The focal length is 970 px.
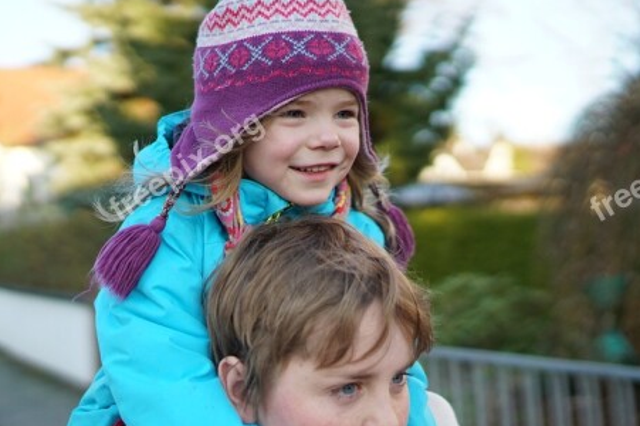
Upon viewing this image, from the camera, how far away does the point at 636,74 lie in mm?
6520

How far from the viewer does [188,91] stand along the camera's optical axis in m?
14.1

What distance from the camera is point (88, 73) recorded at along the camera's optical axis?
17849mm

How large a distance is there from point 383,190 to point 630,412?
2480 mm

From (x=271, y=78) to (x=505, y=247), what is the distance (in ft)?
44.4

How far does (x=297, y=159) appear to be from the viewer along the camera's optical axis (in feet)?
6.73

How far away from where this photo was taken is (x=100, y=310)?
1992mm

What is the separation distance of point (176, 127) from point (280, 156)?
15.1 inches

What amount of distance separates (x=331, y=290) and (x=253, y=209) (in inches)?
13.7

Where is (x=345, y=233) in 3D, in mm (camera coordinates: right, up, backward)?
(49, -40, -1930)

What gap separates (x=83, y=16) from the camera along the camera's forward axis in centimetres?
1734

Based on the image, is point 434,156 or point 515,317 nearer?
point 515,317

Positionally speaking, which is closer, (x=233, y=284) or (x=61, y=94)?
(x=233, y=284)

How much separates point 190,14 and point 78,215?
3535mm

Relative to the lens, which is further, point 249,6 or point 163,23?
point 163,23

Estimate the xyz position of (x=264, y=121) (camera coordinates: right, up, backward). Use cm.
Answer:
(-12, 20, -208)

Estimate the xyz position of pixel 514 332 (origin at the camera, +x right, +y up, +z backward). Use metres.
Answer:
(1.50, -0.93, -7.76)

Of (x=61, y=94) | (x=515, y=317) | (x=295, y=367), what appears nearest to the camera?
(x=295, y=367)

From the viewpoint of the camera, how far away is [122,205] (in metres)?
2.23

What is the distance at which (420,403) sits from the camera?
1.99 metres

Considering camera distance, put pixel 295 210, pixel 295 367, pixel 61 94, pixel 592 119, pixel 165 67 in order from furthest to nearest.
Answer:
pixel 61 94, pixel 165 67, pixel 592 119, pixel 295 210, pixel 295 367

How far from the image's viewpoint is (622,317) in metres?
6.18

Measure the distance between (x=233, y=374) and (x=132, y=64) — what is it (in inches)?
546
